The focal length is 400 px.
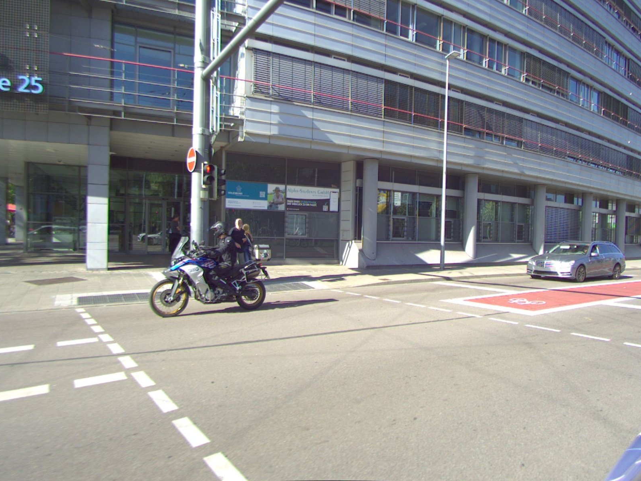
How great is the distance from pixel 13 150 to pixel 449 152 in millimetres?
16742

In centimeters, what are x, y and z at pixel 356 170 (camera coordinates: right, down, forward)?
(152, -278, 1640)

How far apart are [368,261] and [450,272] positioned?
10.2 feet

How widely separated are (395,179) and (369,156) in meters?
2.19

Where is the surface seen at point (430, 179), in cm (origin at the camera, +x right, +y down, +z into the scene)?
(512, -272, 1831)

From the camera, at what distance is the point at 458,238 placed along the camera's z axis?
1936 centimetres

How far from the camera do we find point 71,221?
1735 cm

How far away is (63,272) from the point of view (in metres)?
12.3

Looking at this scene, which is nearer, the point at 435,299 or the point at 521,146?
the point at 435,299

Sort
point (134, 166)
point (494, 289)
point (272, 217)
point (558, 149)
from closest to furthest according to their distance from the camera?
point (494, 289)
point (272, 217)
point (134, 166)
point (558, 149)

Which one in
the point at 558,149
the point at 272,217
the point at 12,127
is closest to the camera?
the point at 12,127

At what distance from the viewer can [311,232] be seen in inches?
653

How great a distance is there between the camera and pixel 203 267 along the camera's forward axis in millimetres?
7409

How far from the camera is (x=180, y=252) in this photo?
7.53m

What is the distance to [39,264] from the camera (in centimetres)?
1354

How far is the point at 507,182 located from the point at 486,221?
255 centimetres

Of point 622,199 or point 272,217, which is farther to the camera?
point 622,199

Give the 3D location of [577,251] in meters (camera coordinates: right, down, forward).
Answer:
(9.75, 0.39, 14.81)

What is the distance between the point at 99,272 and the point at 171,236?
14.4 ft

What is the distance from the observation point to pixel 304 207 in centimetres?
1642

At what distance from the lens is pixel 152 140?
14853 mm

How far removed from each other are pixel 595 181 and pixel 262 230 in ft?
68.6
